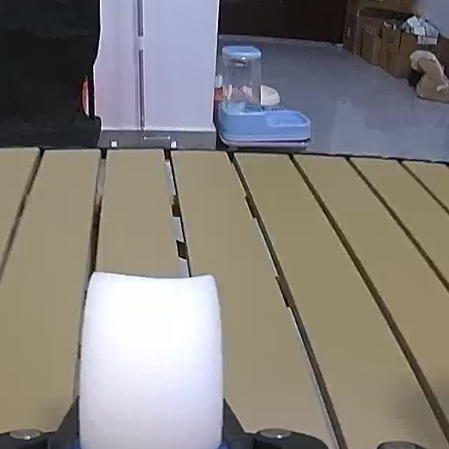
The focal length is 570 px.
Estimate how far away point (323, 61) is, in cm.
334.4
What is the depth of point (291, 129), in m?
1.78
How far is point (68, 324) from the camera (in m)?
0.32
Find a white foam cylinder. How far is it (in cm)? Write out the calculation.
Location: (152, 334)
Edge pixels: (78, 387), (222, 391)
Size in the image = sqrt((222 - 78)^2 + (391 - 387)^2) = 144 px
Physical size ≈ 3.0 cm
Depth = focal length * physical size / size in the image = 570 * 3.0 / 144 = 11.9 cm
